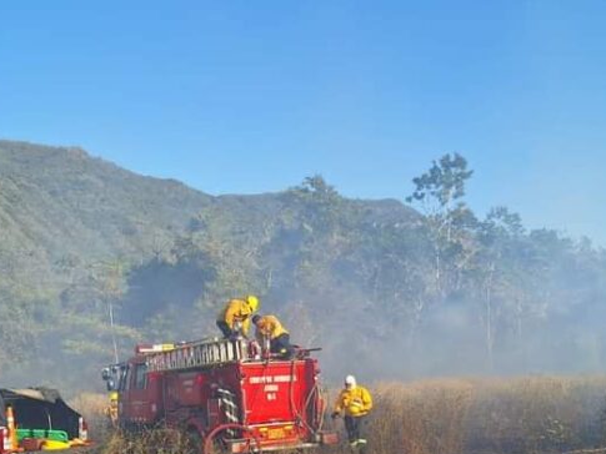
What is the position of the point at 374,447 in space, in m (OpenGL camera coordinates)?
(1.28, -4.01, -14.55)

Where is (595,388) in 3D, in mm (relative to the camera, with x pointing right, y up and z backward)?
(9315, -5186, -25967)

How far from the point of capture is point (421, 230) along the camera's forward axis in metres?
64.7

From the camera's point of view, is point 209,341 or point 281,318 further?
point 281,318

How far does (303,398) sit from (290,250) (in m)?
49.5

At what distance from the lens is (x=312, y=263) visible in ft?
196

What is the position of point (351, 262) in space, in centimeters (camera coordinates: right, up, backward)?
(367, -275, -6129)

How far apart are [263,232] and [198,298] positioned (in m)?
15.9

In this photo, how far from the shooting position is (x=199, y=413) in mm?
13746

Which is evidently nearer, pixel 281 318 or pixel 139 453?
pixel 139 453

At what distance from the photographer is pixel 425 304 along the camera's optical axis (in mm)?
61966

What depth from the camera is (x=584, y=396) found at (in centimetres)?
2433

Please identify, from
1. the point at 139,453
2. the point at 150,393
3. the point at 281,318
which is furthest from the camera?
the point at 281,318

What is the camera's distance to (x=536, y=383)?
26469mm

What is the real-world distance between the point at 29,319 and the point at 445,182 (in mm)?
34658

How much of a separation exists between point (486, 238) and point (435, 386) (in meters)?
37.9

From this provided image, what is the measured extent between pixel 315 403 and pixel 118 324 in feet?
148

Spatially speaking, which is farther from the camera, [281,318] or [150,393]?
[281,318]

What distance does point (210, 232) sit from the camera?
193 feet

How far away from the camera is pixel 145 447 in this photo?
13627 millimetres

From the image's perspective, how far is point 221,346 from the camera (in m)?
13.7

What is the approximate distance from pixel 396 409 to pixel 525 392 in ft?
23.8

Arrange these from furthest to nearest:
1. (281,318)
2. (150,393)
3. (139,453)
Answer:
(281,318)
(150,393)
(139,453)
